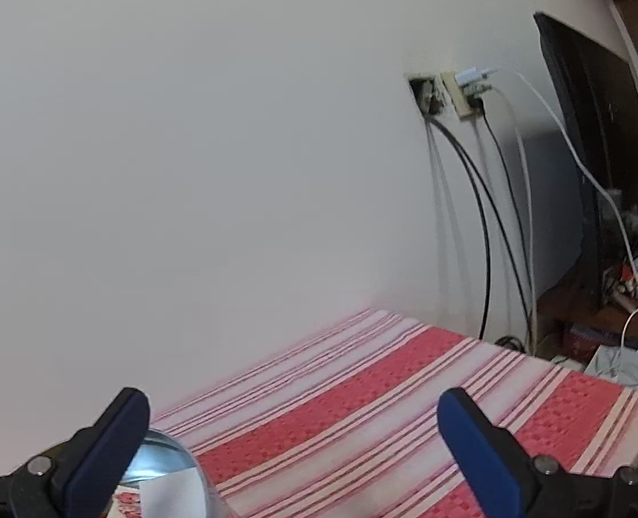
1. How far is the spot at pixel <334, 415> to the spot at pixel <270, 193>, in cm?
Approximately 27.6 cm.
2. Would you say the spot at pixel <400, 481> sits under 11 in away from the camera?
yep
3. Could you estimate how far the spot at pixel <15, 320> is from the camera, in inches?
11.9 in from the camera.
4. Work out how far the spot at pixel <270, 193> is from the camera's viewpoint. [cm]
Somewhere near 43.5 cm.
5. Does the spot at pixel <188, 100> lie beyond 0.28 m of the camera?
yep
